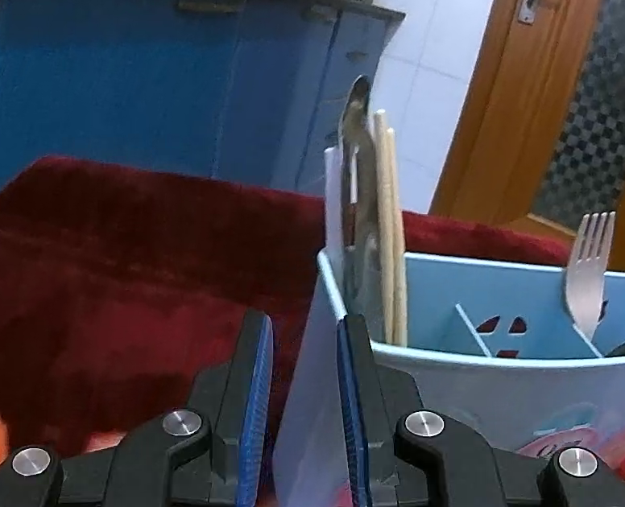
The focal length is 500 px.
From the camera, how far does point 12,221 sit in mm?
314

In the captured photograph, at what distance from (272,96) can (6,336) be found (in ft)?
2.752

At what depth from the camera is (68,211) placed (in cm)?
34.8

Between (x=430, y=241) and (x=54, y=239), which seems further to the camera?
(x=430, y=241)

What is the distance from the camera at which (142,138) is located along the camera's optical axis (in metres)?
0.696

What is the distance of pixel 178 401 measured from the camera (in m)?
0.234

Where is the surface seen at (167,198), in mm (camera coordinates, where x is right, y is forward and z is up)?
(-122, 403, 45)

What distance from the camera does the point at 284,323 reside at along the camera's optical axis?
11.94 inches

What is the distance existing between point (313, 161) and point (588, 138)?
2.662ft

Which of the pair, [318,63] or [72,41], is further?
[318,63]

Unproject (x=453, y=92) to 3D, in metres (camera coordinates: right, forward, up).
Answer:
(0.427, 1.397, 0.477)

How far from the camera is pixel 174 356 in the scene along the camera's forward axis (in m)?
0.256

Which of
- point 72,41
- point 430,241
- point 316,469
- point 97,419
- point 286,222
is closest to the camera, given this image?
point 316,469

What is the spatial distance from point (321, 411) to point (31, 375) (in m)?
0.152

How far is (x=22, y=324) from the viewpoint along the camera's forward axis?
238 millimetres

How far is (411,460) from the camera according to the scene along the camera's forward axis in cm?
7.8

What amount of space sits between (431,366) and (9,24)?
1.711 feet

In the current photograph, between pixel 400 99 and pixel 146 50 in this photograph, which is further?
pixel 400 99

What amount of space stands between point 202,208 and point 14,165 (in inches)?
11.34

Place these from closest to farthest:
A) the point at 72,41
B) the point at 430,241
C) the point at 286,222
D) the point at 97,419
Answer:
the point at 97,419
the point at 286,222
the point at 430,241
the point at 72,41

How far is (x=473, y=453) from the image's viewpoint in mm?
74

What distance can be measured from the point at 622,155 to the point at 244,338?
1487mm

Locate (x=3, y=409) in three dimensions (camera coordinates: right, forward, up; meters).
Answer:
(-0.147, 0.199, -0.079)
